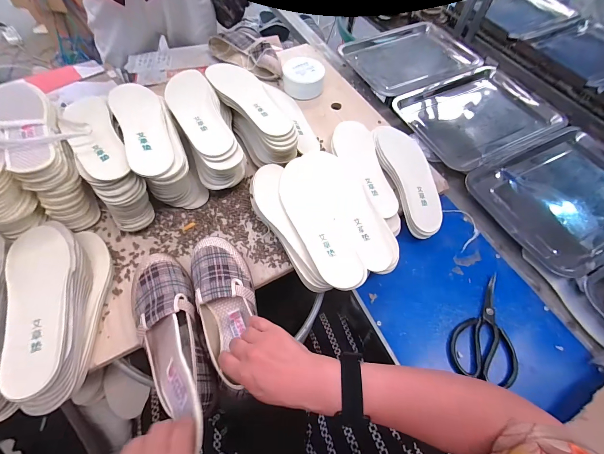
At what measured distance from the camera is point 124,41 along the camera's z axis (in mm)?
815

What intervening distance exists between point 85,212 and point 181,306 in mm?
271

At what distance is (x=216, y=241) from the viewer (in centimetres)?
46.6

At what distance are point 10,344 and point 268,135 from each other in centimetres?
47.3

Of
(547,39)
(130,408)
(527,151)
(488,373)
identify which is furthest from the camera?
(547,39)

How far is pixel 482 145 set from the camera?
687 millimetres

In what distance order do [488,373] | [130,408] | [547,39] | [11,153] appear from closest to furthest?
[11,153], [488,373], [130,408], [547,39]

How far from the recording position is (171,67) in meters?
0.791

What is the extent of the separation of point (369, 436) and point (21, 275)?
0.550 meters

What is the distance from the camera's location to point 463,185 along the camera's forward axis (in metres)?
0.632

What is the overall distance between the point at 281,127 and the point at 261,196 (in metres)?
0.147

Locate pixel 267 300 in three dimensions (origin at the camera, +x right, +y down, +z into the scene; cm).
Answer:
(-9.7, 20.5, 78.6)

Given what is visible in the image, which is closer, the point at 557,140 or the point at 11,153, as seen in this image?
the point at 11,153

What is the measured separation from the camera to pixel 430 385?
0.297m

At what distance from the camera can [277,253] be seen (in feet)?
1.666

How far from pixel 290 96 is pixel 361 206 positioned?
394 millimetres

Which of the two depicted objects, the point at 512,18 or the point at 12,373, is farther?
the point at 512,18

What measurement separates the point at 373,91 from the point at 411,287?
573 mm

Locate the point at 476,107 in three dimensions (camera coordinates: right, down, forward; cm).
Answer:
(46.0, -31.6, 75.5)

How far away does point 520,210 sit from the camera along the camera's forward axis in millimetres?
593

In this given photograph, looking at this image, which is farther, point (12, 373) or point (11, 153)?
point (11, 153)

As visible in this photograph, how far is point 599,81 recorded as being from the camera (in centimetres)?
81.9

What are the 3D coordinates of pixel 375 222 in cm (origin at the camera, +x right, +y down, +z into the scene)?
(12.7, -0.8, 49.3)
